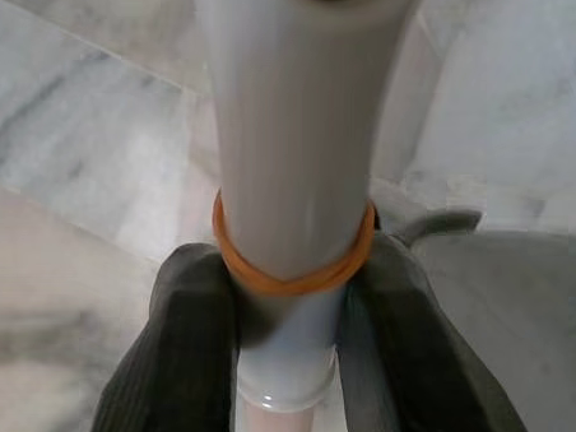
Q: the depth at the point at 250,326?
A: About 3.3 inches.
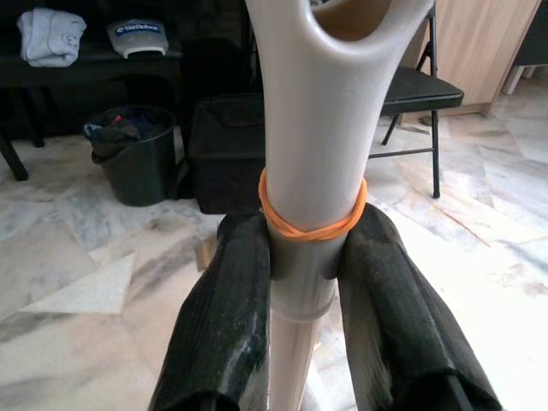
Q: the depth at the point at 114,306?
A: About 36.2 inches.
